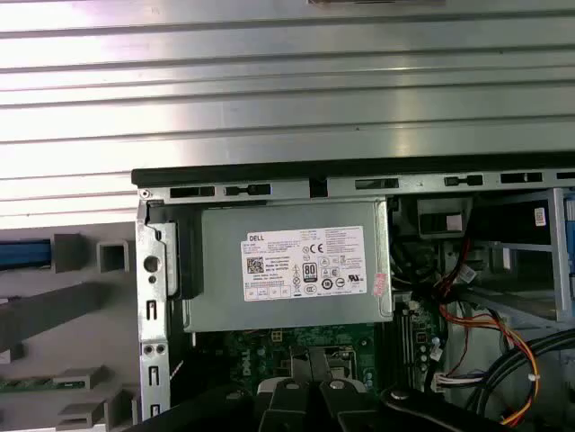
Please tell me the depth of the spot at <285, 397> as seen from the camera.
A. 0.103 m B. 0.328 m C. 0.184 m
A
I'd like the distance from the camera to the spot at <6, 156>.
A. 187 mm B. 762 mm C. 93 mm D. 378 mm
D
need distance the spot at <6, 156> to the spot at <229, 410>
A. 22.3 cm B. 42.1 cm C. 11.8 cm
B
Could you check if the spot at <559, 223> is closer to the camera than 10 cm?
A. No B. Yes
A
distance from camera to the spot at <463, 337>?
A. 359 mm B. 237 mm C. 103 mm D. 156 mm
A
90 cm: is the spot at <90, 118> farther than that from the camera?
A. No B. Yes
A
